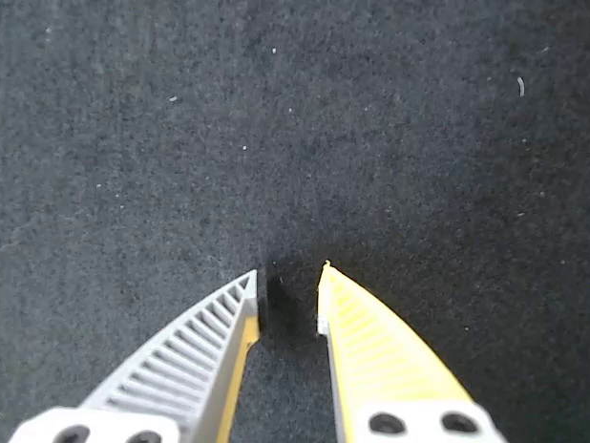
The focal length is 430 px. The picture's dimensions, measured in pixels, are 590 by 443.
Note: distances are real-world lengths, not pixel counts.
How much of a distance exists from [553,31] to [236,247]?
10.1 centimetres

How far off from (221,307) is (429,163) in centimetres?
6.6

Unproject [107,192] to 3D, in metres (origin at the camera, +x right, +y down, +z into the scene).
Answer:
(-0.055, -0.009, 0.126)

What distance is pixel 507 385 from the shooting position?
0.122m

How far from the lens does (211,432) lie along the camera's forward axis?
7.8 cm

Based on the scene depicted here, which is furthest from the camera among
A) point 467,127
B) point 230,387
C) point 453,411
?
point 467,127

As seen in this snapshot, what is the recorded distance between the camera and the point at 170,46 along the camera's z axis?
121 millimetres

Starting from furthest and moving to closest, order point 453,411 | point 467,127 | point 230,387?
1. point 467,127
2. point 230,387
3. point 453,411

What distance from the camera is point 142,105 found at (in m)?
0.123

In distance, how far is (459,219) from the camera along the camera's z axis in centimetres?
11.9

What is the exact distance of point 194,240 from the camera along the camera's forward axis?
125 millimetres

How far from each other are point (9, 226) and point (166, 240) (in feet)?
0.162

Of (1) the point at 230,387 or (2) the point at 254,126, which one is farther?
(2) the point at 254,126

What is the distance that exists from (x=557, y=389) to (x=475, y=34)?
97 mm

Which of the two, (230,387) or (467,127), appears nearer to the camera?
(230,387)

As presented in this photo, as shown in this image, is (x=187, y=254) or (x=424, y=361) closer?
(x=424, y=361)

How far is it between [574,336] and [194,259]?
10.6 centimetres

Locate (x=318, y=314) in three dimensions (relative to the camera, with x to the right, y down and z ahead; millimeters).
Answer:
(6, 26, 122)

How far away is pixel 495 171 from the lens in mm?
117

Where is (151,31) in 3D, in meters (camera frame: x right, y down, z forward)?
(-0.040, -0.053, 0.121)

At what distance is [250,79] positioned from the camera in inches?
4.71

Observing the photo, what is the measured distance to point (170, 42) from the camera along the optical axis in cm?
12.1

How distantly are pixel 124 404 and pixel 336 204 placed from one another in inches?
2.80
